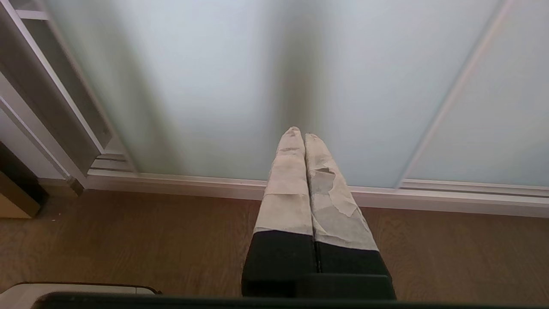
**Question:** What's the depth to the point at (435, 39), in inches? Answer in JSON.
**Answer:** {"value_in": 18.6}

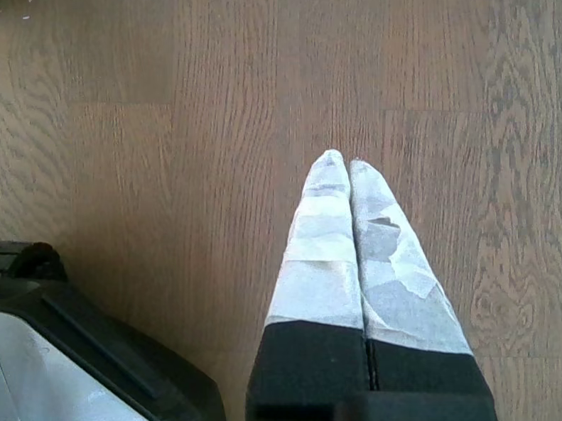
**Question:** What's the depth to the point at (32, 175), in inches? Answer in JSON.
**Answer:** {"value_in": 22.3}

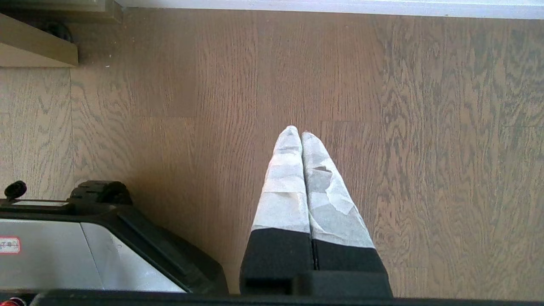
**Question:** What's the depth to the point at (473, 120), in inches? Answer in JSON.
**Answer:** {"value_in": 21.5}

